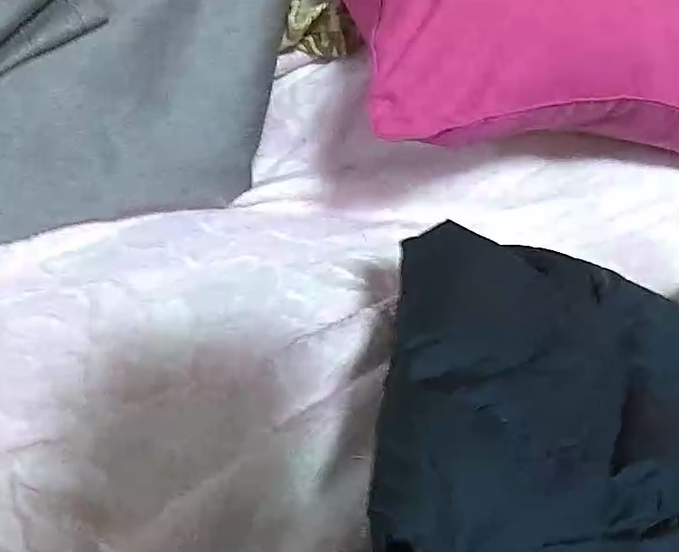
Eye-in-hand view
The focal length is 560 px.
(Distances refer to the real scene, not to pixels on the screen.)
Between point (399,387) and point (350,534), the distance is 4.9 cm.
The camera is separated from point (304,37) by 38.3 cm.
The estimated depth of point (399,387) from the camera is 16.6 cm.
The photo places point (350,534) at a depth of 15.9 cm.
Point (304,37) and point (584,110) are 20.8 cm apart.
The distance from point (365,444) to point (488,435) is 5.1 cm.
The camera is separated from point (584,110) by 26.8 cm.
